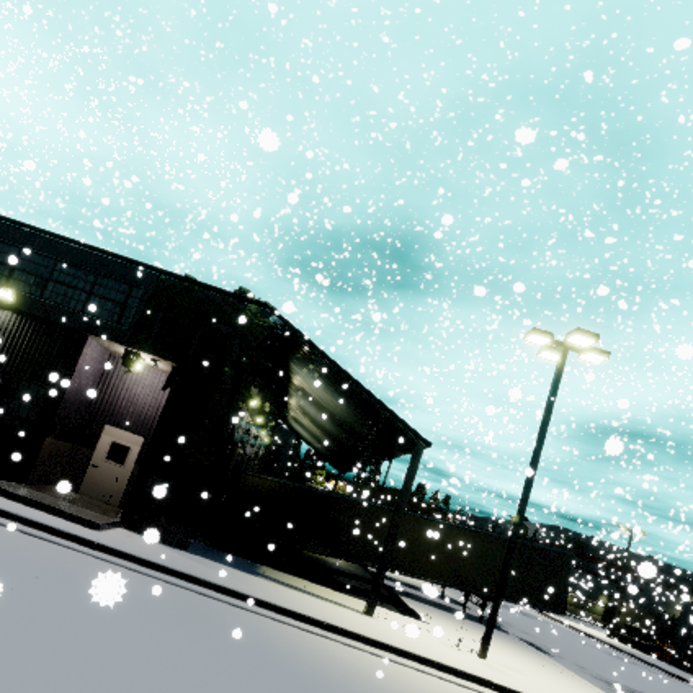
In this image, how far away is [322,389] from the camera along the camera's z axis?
1991cm

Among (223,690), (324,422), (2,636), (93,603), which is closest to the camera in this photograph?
(2,636)

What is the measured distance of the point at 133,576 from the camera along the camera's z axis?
10.5m

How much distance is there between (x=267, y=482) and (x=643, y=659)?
102ft

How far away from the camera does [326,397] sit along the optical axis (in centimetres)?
2068

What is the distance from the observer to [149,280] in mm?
16516

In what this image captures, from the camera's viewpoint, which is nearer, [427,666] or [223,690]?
[223,690]

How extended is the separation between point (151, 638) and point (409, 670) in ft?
21.3

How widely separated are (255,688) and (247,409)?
1339cm

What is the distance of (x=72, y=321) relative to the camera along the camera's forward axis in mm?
15837

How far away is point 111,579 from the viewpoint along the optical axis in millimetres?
2425

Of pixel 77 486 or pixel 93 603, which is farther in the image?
pixel 77 486

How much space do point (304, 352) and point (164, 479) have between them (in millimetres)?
6060

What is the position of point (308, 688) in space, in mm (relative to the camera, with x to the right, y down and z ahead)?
(-622, 5491, 7742)

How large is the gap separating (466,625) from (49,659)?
61.4 feet

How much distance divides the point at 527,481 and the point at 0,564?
546 inches

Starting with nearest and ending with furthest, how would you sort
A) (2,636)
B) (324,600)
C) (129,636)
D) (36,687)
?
(36,687), (2,636), (129,636), (324,600)

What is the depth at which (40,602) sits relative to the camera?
710 centimetres

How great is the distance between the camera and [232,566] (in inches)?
574

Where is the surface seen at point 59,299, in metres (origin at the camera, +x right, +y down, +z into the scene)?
(-9.28, -1.44, 16.12)

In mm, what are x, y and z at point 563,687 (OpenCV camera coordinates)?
(6079, 9749, 14610)

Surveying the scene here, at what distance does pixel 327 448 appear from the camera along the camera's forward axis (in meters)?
32.5

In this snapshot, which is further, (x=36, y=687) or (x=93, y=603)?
(x=93, y=603)
